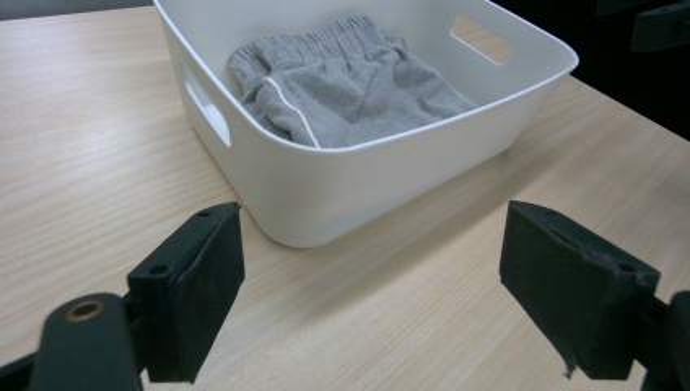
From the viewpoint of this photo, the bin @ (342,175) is 17 cm away.
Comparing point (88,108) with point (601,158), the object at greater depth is point (601,158).
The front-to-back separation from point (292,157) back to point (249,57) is 14 cm.
